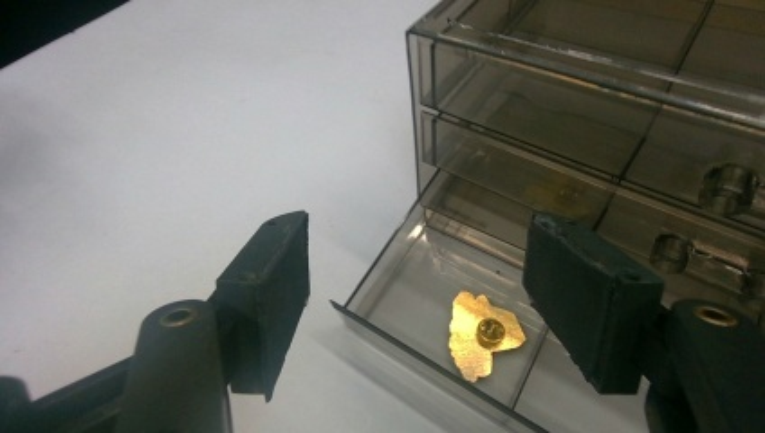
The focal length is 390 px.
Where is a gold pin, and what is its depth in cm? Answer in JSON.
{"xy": [484, 327], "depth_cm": 17.0}
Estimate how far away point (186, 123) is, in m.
0.287
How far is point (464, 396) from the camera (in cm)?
15.5
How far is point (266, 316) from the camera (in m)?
0.070
